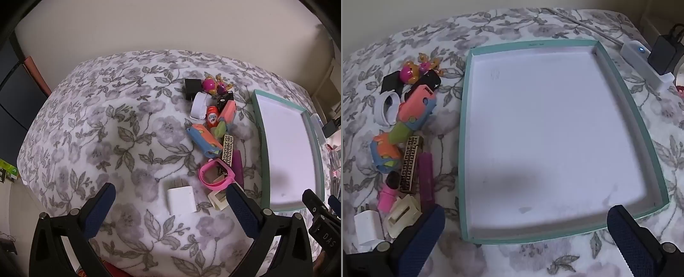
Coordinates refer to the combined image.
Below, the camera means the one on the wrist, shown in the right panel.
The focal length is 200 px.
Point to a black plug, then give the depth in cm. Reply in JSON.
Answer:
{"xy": [664, 54], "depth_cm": 22.7}

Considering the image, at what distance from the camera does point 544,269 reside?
17.4cm

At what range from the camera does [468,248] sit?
19.3 centimetres

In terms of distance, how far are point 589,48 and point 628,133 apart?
0.181 m

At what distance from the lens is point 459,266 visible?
18.2 centimetres

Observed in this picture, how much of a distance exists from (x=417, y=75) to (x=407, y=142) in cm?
13.1

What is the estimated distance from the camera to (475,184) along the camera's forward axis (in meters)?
0.227

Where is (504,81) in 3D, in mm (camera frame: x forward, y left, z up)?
(304, 15, 91)

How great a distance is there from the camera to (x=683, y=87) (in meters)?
0.286

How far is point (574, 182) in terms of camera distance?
8.56 inches

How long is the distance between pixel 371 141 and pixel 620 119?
1.342 feet

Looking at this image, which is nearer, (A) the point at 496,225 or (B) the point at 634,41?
(A) the point at 496,225

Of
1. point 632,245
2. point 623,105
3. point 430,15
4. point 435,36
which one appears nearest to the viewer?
point 632,245

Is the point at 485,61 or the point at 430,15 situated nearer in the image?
the point at 485,61

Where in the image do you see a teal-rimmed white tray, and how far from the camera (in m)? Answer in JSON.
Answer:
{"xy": [642, 127], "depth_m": 0.219}

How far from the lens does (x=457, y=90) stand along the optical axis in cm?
30.9

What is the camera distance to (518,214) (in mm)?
206

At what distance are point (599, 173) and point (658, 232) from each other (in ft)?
0.375

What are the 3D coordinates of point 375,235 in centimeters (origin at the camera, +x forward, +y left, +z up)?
(18.3, 18.0, -12.1)
